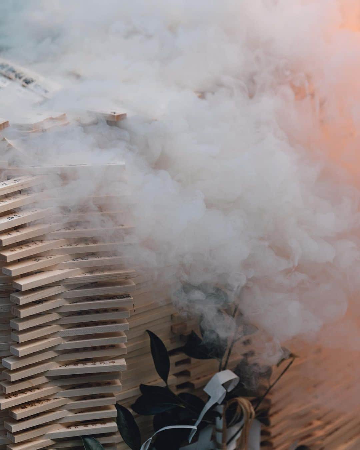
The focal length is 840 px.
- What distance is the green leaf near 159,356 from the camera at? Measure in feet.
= 4.1
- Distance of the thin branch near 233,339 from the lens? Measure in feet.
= 4.2
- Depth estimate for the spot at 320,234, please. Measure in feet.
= 4.2
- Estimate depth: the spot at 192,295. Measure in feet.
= 4.1
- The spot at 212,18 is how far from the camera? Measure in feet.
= 4.7
